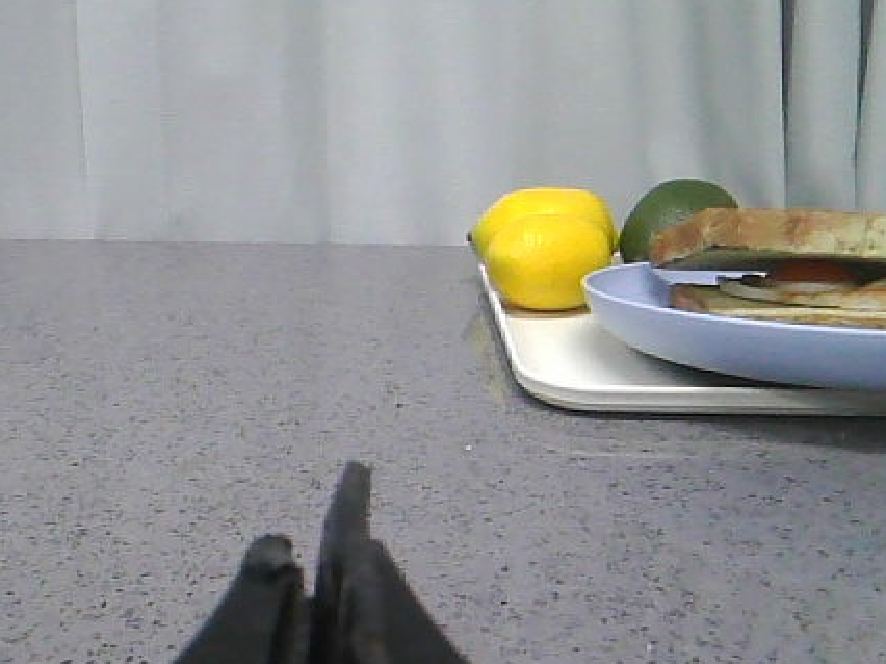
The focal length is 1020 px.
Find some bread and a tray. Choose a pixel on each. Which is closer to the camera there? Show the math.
Bread: pixel (818, 240), depth ~ 45.3 cm
Tray: pixel (577, 367), depth ~ 50.1 cm
Depths: 45.3 < 50.1
Closer: bread
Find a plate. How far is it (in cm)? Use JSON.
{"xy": [783, 340], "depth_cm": 40.4}
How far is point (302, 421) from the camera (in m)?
0.443
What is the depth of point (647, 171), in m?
0.764
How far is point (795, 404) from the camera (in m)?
0.434
